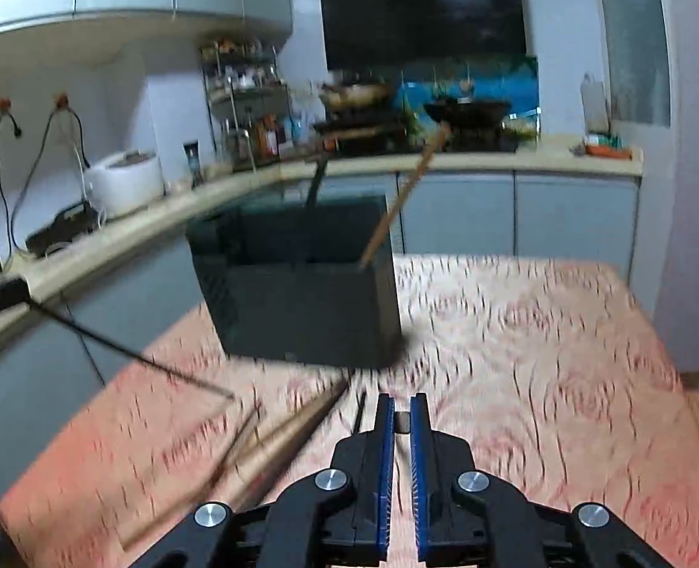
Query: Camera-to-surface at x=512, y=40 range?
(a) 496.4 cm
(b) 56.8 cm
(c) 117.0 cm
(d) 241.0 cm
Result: c
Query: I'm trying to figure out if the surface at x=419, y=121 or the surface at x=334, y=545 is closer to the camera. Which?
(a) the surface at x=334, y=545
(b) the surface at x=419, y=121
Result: a
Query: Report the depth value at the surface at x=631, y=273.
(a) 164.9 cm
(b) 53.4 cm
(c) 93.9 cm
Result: c
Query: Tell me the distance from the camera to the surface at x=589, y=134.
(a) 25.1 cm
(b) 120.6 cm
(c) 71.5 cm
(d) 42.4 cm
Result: b
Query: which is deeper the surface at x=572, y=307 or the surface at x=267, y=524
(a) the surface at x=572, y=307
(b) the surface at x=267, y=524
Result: a
